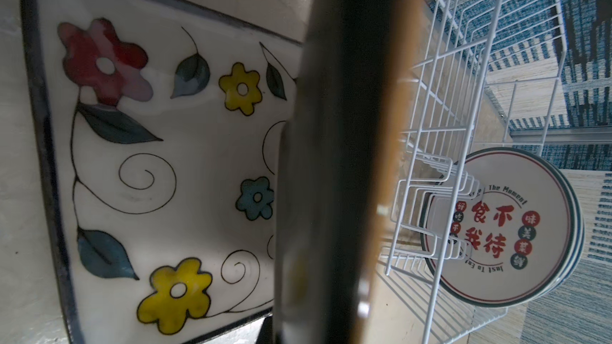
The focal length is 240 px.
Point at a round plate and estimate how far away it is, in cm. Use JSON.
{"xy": [518, 223], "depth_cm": 29.5}
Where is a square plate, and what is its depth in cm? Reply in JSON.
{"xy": [162, 84], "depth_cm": 15.3}
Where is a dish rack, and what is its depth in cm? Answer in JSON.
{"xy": [520, 6], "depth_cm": 35.8}
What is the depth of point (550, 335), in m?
0.630
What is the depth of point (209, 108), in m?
0.172
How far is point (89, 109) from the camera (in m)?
0.131
